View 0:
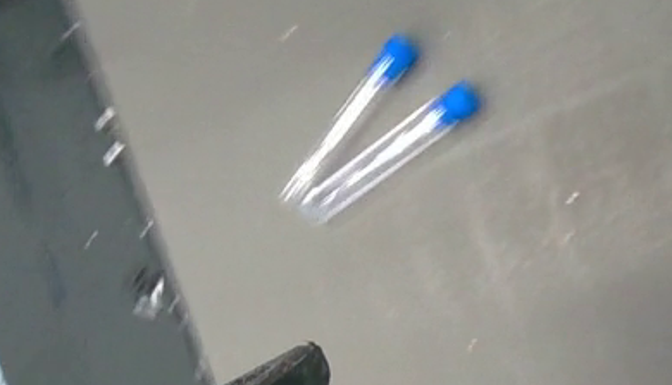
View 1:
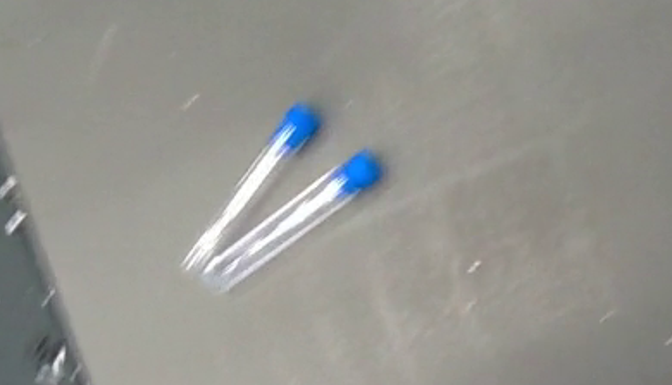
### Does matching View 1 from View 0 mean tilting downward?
no

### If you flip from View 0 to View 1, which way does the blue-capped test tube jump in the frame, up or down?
down

